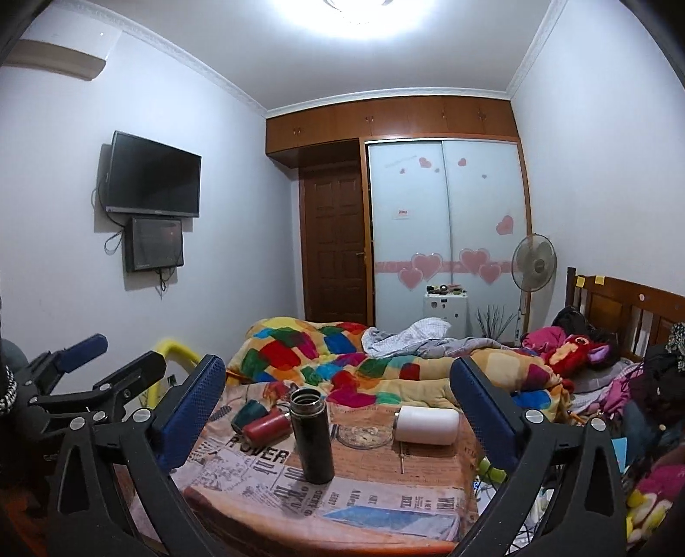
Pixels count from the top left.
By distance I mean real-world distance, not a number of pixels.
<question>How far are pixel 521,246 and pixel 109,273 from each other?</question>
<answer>About 8.3 feet.</answer>
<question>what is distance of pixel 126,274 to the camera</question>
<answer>It's about 3.6 feet away.</answer>
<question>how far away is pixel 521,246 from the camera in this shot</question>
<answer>Roughly 5.2 feet from the viewpoint.</answer>
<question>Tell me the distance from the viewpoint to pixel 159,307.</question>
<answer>That's 4.3 feet.</answer>
